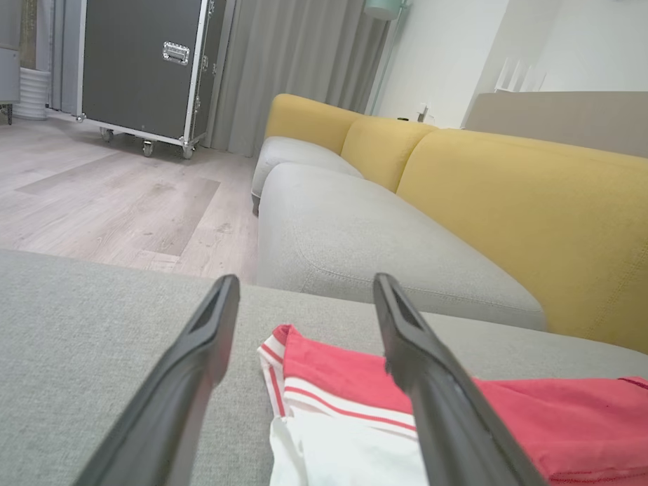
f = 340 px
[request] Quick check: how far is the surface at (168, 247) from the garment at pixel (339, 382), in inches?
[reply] About 45 inches.
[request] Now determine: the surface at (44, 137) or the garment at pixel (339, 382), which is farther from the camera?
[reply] The farther one is the surface at (44, 137).
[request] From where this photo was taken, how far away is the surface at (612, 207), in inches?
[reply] The surface at (612, 207) sits about 27 inches away.
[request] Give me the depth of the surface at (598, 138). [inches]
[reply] Its depth is about 43 inches.
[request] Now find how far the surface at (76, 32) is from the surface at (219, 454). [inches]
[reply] ~151 inches
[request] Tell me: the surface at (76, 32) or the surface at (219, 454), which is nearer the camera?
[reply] That would be the surface at (219, 454).
